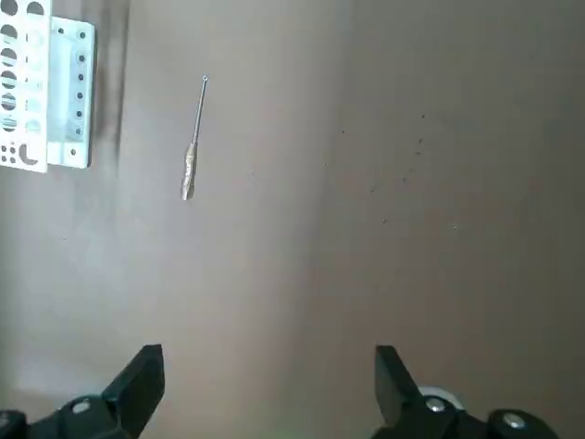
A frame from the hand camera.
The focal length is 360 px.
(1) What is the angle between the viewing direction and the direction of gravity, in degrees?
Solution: Around 11°
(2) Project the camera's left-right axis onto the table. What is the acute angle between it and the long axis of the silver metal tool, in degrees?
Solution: Around 80°
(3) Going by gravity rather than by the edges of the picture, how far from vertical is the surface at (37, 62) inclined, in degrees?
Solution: Around 82°
